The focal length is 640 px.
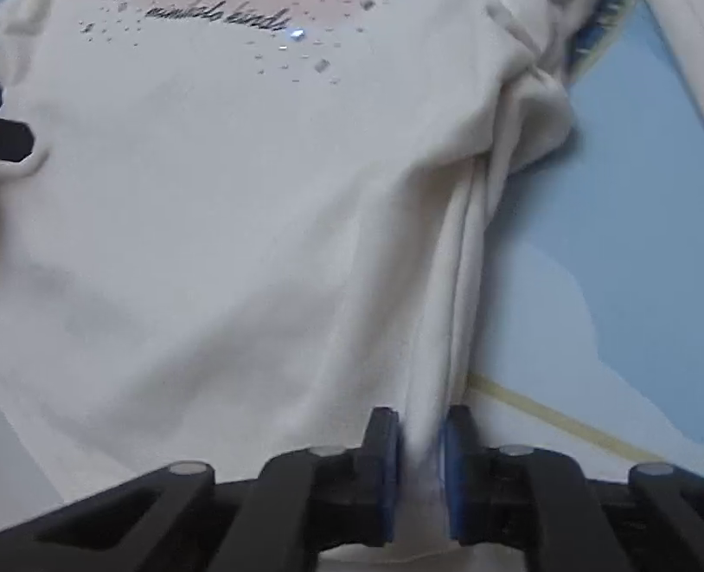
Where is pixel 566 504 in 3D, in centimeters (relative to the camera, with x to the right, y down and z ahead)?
(2.8, 2.9, 8.0)

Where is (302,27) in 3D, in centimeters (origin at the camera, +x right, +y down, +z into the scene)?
(-2.2, -10.6, 25.3)

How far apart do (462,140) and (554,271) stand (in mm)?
49

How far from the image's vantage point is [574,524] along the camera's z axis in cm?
7.3

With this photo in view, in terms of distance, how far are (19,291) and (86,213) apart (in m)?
0.047

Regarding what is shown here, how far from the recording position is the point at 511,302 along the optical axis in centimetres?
19.1

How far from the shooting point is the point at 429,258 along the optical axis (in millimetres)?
177

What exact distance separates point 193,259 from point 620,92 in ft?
0.521

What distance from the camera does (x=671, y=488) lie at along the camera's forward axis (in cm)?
8.1

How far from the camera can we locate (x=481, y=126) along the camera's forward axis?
18.0cm

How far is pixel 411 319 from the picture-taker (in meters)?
0.171

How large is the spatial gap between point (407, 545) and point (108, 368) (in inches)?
5.13

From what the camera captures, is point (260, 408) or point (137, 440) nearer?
point (260, 408)

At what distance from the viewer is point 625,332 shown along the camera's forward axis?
0.176 meters

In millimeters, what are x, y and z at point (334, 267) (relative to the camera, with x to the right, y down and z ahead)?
(-5, -5, 197)

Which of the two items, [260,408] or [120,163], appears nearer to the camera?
[260,408]

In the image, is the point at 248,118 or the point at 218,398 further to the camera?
the point at 248,118

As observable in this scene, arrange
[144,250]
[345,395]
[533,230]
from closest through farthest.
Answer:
[345,395] < [533,230] < [144,250]

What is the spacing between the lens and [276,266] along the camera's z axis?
0.206 meters

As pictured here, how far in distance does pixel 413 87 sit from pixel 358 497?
0.525ft

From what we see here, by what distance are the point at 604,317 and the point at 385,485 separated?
0.107 meters

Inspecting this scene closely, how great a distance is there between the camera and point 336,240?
0.660ft

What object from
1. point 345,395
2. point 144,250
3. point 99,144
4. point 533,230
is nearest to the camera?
point 345,395
